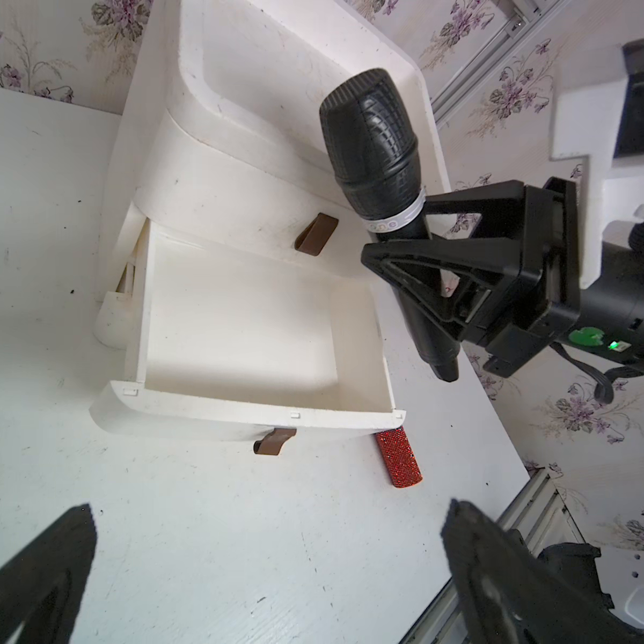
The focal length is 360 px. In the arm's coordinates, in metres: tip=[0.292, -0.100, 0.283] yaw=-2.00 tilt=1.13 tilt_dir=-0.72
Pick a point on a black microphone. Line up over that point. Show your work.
Black microphone: pixel (374, 151)
Going straight down, the gripper lands at: (99, 553)
Gap right in the picture ~ 0.047 m
Gap up in the picture ~ 0.155 m
Picture right, in the arm's axes = (cos(yaw), sin(yaw)) = (cos(-2.00), sin(-2.00)) = (-0.416, -0.909)
Picture up, in the arm's axes = (-sin(yaw), cos(yaw)) = (0.909, -0.416)
Move = gap right * picture right + gap up * picture up = 0.047 * (-0.416, -0.909) + 0.155 * (0.909, -0.416) = (0.121, -0.107) m
New position = tip + move = (0.292, -0.100) + (0.121, -0.107) = (0.413, -0.207) m
Length of the move = sqrt(0.121**2 + (-0.107)**2) = 0.162 m
Lined up already (within 0.02 m)? 0.162 >= 0.02, so no
